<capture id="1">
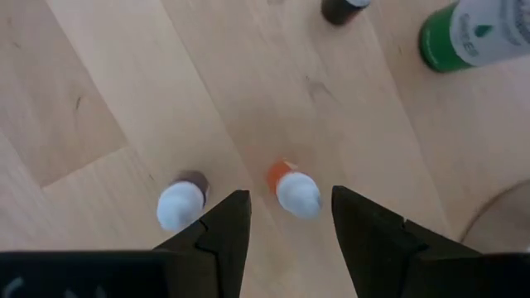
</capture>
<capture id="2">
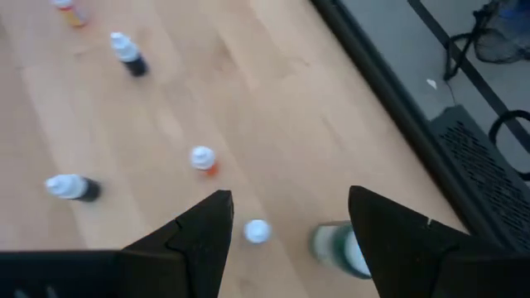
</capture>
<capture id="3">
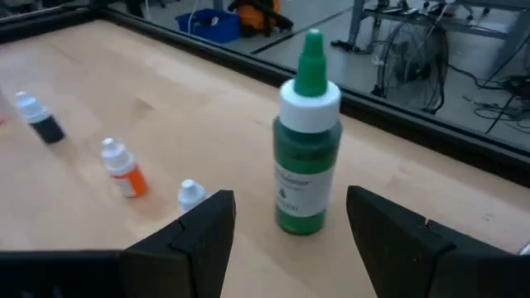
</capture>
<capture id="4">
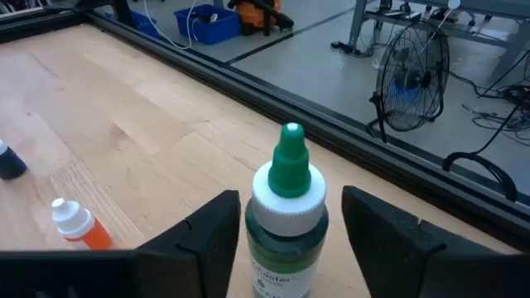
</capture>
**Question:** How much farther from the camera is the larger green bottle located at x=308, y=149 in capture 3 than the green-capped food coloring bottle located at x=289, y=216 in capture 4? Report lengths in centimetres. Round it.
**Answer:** 4 cm.

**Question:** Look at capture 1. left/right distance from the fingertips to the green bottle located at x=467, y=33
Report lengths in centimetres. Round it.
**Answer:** Right 8 cm.

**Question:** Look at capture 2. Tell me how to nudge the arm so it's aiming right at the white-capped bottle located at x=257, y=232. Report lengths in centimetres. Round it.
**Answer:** Left 2 cm / down 7 cm.

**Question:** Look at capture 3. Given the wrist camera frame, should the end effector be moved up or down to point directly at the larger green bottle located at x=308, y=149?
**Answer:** Up.

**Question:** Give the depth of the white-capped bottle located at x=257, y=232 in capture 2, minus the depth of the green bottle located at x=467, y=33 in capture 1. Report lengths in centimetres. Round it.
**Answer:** 7 cm.

